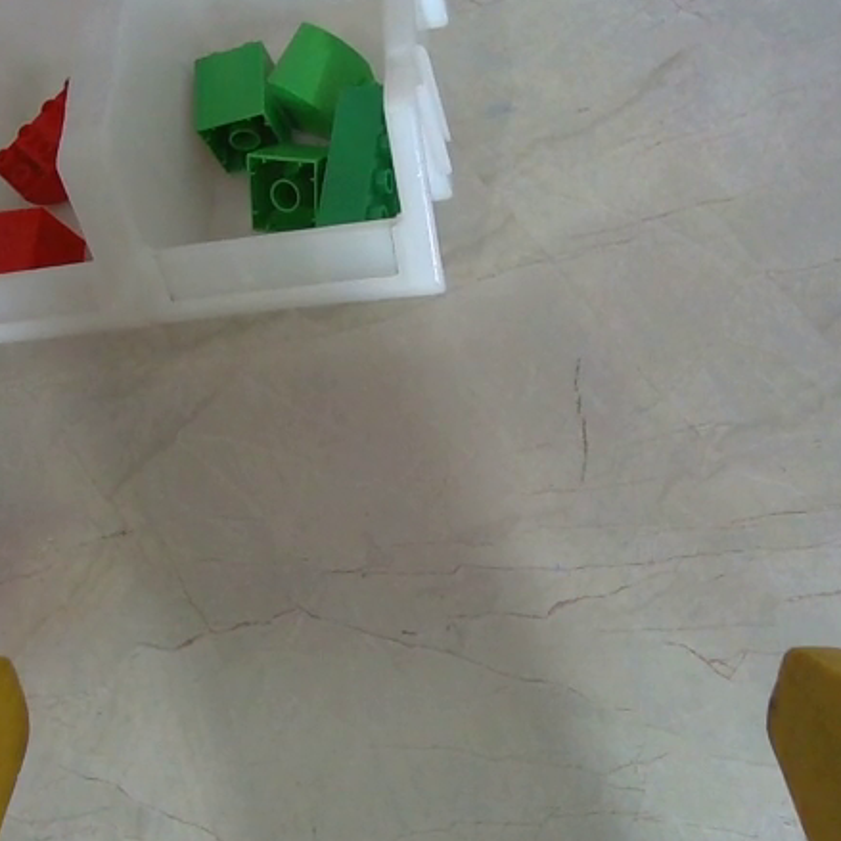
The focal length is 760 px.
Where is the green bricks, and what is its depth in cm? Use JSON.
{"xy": [297, 121], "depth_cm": 32.4}
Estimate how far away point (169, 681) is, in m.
0.282
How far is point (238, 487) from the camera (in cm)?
29.8
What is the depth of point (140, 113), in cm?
28.9
